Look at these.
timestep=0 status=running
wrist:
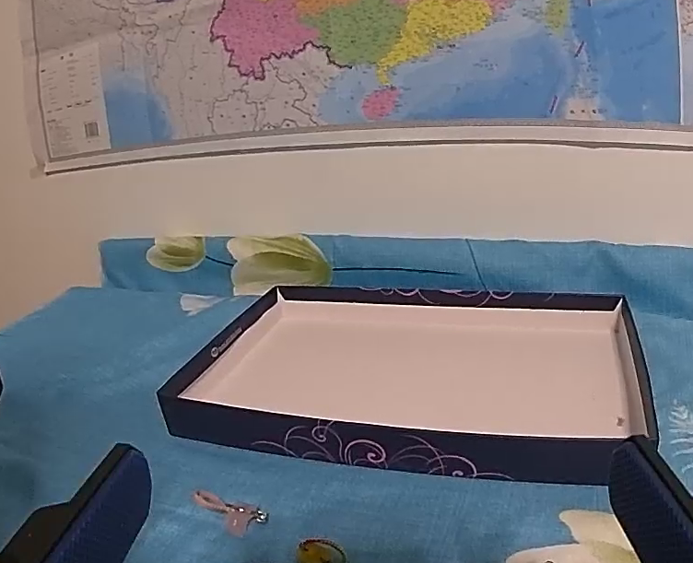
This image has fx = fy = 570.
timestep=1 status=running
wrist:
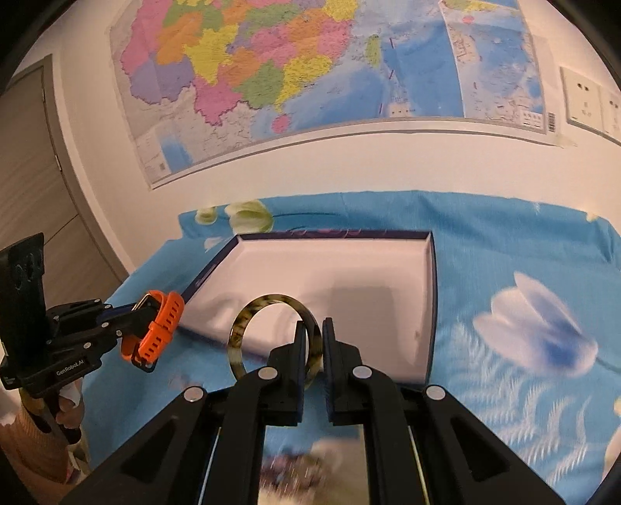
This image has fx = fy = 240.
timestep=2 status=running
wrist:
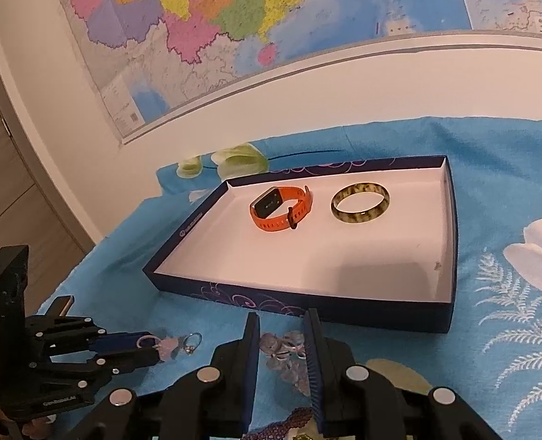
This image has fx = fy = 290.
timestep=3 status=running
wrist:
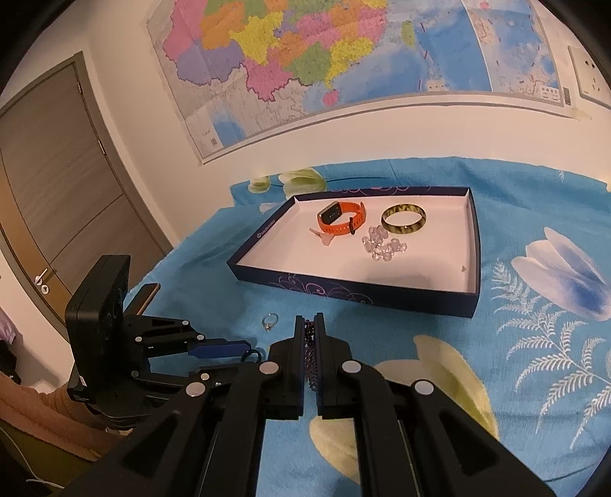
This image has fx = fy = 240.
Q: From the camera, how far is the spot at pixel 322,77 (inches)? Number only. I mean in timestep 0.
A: 20.8
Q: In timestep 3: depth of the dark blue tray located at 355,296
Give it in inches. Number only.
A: 8.5
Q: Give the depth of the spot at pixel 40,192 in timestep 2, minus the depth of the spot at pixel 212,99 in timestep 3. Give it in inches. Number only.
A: 22.3
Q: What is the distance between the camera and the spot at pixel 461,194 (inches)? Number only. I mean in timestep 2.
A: 9.4
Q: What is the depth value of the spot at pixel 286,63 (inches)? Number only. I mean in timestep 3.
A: 12.6
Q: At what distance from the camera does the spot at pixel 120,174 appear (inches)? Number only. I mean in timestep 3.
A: 37.1
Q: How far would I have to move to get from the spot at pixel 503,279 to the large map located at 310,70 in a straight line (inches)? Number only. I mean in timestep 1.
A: 14.6
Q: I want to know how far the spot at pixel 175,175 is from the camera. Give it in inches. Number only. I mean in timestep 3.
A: 32.2
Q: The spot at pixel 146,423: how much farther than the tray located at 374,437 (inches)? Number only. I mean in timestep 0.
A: 2.7
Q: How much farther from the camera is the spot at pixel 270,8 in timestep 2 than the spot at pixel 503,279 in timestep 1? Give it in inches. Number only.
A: 4.4
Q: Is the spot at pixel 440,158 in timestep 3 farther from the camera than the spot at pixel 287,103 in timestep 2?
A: no
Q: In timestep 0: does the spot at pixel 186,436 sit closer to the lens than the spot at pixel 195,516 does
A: no
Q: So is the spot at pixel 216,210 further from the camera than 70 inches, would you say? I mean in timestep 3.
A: no
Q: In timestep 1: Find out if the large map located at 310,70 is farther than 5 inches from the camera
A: yes
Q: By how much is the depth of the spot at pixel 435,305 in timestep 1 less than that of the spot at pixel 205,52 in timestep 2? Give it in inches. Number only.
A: 9.0
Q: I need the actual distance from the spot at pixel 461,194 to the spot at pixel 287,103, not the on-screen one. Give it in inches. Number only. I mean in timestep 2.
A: 10.9
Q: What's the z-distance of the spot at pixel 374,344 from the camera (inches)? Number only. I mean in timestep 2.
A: 6.4
